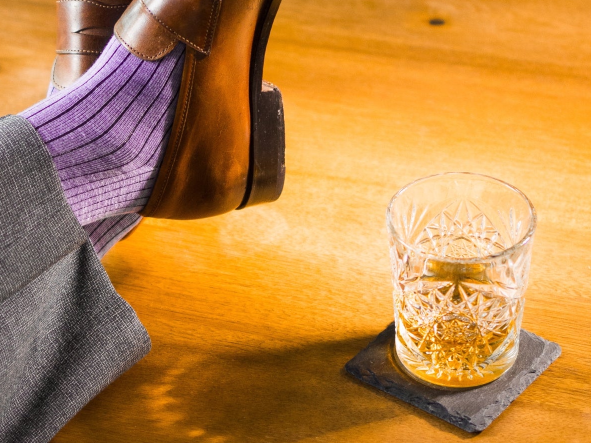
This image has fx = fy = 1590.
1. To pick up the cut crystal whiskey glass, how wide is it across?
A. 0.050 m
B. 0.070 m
B
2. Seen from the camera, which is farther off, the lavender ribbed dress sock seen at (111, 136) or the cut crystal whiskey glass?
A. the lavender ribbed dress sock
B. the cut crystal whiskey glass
A
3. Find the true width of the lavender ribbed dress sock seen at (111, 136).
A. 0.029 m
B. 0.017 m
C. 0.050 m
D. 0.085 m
D
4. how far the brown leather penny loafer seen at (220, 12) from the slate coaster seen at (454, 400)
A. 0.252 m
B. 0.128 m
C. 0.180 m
A
